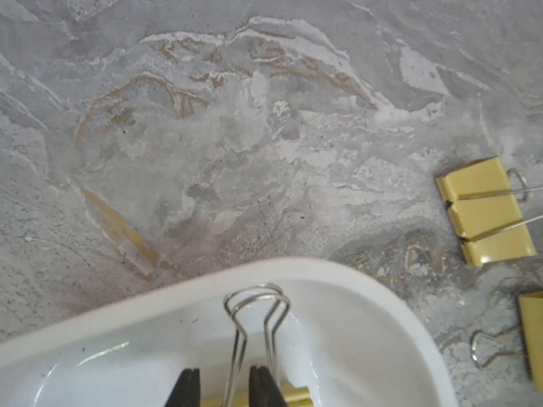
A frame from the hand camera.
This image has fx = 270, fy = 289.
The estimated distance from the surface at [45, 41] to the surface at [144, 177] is 0.073 m.
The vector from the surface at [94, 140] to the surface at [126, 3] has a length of 0.065 m.
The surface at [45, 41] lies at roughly 0.114 m from the camera.
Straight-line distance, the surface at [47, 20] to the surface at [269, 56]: 0.106 m.
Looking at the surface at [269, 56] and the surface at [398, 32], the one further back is the surface at [398, 32].
